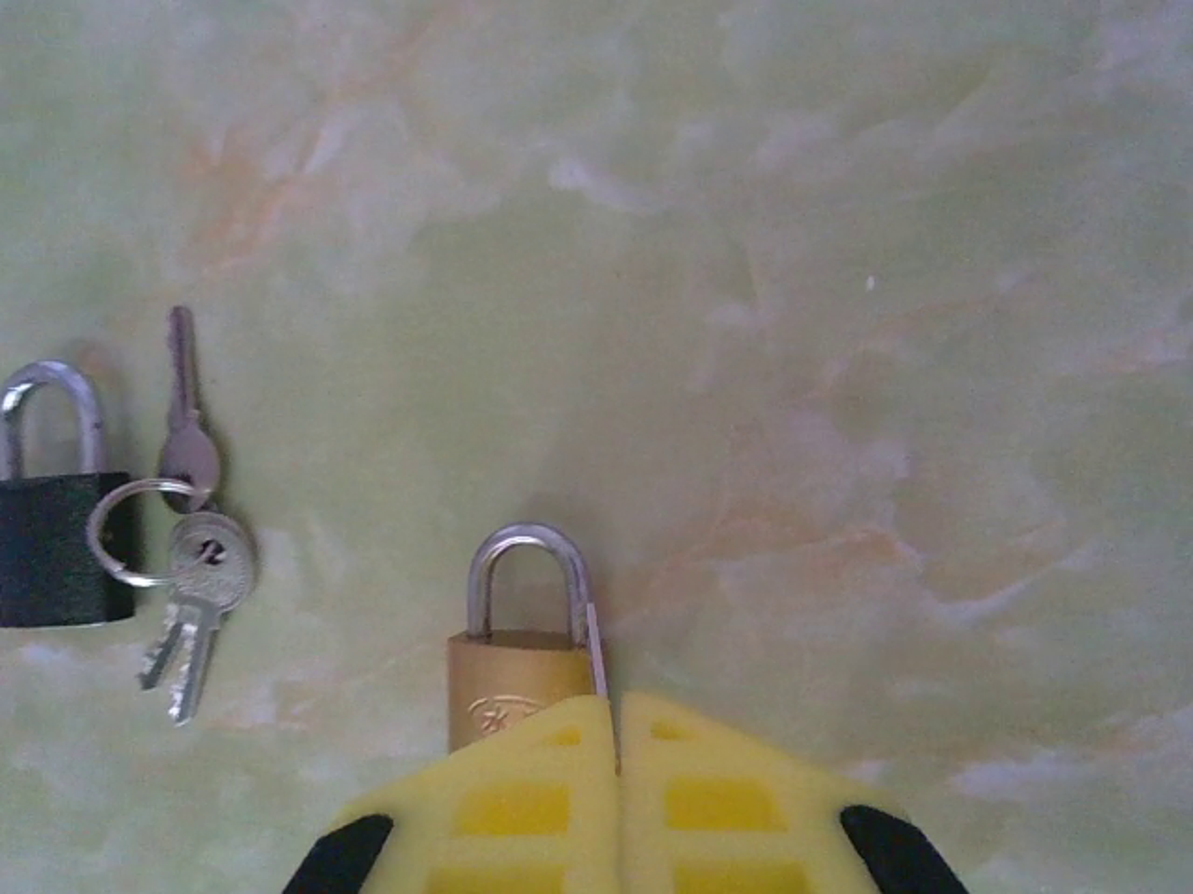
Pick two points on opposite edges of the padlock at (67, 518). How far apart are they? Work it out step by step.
Real span ≈ 4.9 cm
Opposite edges: (67, 365), (67, 624)
Span in the image = 624 − 365 = 259 px
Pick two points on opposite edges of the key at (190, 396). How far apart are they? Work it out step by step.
Real span ≈ 3.8 cm
Opposite edges: (190, 313), (190, 511)
Span in the image = 511 − 313 = 198 px
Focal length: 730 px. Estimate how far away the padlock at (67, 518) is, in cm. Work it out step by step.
Depth = focal length × real span ÷ span in the image = 730 × 4.9 ÷ 259 = 13.8 cm
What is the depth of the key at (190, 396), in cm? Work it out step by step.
Depth = focal length × real span ÷ span in the image = 730 × 3.8 ÷ 198 = 14.0 cm
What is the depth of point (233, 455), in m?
0.136
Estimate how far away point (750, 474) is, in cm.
11.0
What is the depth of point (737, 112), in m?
0.112
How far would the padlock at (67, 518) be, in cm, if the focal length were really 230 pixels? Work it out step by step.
Depth = focal length × real span ÷ span in the image = 230 × 4.9 ÷ 259 = 4.4 cm
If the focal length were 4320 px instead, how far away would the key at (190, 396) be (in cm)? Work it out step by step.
Depth = focal length × real span ÷ span in the image = 4320 × 3.8 ÷ 198 = 82.9 cm
